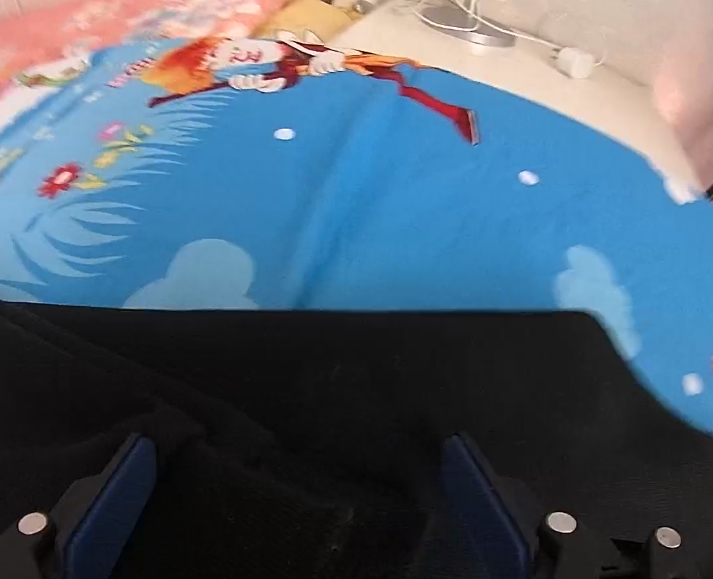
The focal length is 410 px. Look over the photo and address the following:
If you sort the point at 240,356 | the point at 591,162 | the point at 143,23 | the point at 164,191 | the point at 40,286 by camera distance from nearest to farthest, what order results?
the point at 240,356 < the point at 40,286 < the point at 164,191 < the point at 591,162 < the point at 143,23

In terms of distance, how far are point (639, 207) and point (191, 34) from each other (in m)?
0.473

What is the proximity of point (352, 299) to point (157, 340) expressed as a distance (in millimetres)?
83

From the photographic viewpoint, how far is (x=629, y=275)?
0.210 m

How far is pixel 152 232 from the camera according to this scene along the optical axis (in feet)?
0.625

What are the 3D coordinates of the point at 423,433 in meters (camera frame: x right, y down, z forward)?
(0.022, 0.045, 0.122)

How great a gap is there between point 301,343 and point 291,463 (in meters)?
0.040

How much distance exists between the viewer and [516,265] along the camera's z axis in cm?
19.9

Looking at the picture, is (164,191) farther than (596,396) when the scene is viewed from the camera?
Yes

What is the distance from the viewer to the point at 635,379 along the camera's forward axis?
0.140 meters

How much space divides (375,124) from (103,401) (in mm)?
227

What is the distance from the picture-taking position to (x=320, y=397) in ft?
0.408

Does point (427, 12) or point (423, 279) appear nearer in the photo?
point (423, 279)

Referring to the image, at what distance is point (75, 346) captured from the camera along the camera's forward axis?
0.377 feet

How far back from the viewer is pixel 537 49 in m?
0.515

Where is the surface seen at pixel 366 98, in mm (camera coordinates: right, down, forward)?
(10, -139, 275)

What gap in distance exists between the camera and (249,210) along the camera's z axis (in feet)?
0.664

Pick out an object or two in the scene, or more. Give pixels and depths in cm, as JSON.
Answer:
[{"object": "pink pillow", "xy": [117, 20], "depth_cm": 41.5}]
